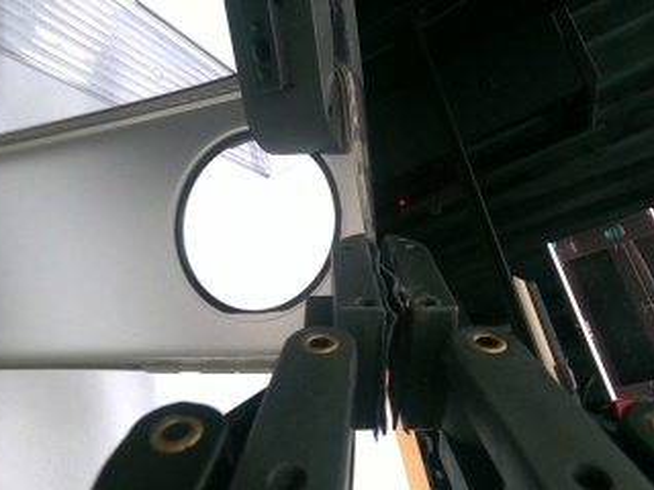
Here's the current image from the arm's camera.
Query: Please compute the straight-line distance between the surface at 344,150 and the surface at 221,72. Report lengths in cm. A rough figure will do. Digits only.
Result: 33
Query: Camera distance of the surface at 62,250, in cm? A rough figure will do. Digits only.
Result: 16
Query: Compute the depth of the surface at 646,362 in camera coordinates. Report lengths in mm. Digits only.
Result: 1393
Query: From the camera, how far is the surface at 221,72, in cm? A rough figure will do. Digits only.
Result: 40
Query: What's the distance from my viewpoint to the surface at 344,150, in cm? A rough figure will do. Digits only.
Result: 12
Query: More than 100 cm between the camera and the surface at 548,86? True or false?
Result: True.
